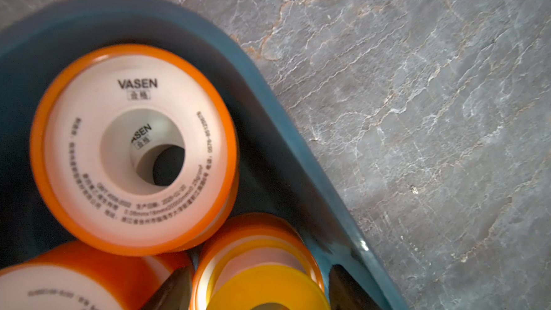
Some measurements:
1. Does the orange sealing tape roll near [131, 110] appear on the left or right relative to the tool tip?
It's left for the orange sealing tape roll near [131, 110].
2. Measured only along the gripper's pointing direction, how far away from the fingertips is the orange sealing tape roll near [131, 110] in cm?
1.6cm or so.
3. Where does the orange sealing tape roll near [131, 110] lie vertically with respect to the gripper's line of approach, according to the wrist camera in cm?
Roughly 6.7cm up.
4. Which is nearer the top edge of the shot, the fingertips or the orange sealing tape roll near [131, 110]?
The orange sealing tape roll near [131, 110] is nearer the top of the shot than the fingertips.
